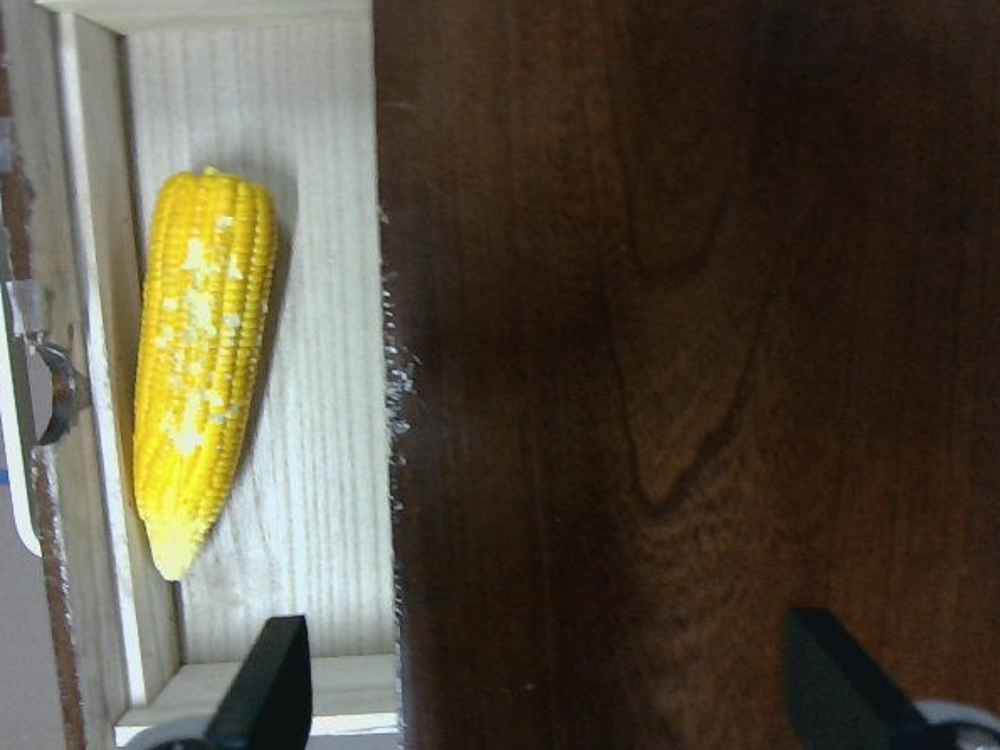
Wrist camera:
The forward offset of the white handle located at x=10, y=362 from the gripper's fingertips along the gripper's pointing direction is 0.18 m.
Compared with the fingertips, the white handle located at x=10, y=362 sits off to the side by 0.22 m left.
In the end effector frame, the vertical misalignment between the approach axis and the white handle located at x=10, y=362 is 0.03 m up.
